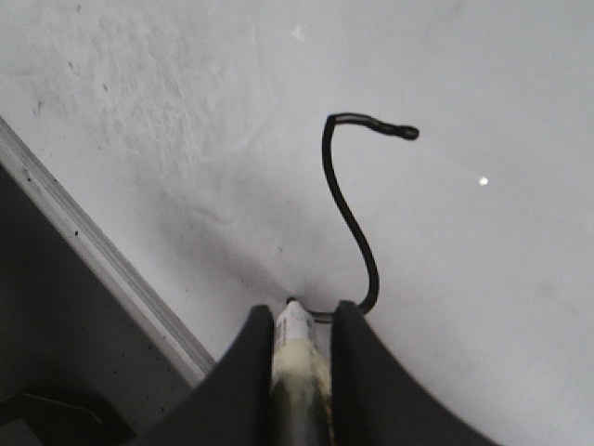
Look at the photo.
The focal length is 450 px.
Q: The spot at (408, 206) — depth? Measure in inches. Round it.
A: 7 inches.
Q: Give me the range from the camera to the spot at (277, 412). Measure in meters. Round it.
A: 0.09 meters.
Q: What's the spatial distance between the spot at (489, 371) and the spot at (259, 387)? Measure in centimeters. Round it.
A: 12 centimeters.
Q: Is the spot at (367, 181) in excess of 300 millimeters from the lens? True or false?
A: False.
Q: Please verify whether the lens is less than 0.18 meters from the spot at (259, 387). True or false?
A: True.
